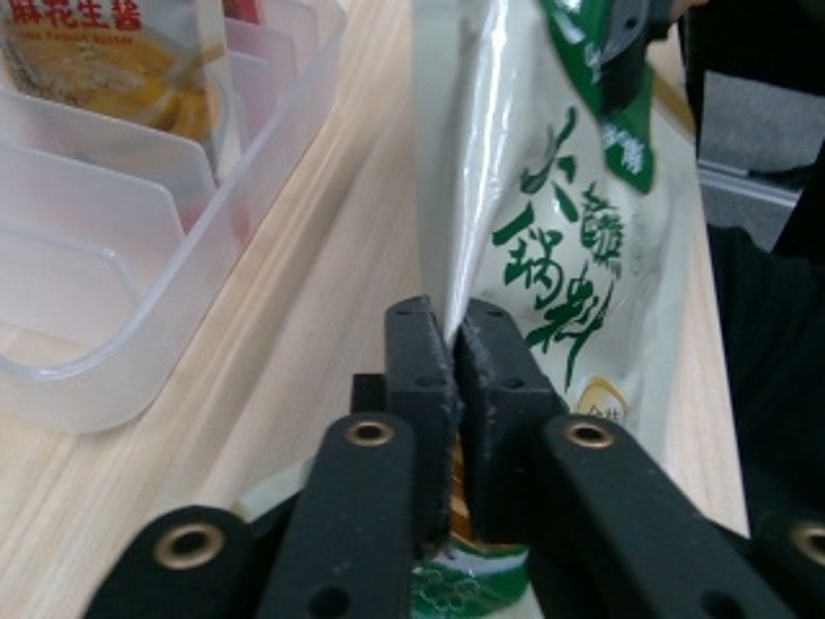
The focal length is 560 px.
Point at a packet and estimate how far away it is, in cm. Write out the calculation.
Pixel: (122, 58)
Opposite edges: (16, 88), (233, 88)
Apparent span = 233 - 16 = 217 px
Real span ~ 7.2 cm
Distance from the camera = focal length * real span / apparent span = 560 * 7.2 / 217 = 18.6 cm
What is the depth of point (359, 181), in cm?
27.1
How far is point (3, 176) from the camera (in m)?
0.179
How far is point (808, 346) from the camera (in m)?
0.310
